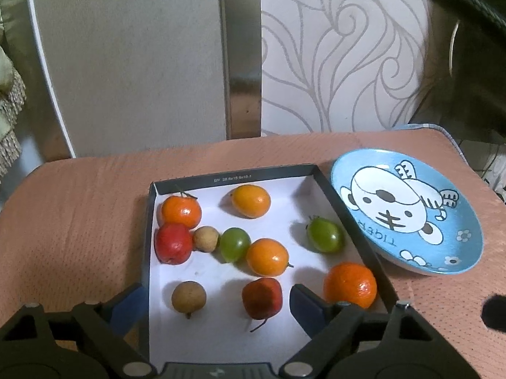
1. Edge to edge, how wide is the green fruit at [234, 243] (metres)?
~0.027 metres
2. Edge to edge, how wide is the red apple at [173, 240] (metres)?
~0.032 metres
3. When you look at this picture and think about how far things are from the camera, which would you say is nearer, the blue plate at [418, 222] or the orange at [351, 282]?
The orange
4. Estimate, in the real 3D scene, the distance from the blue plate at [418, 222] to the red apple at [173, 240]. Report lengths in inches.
~10.4 inches
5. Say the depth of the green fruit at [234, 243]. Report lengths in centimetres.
~21.8 centimetres
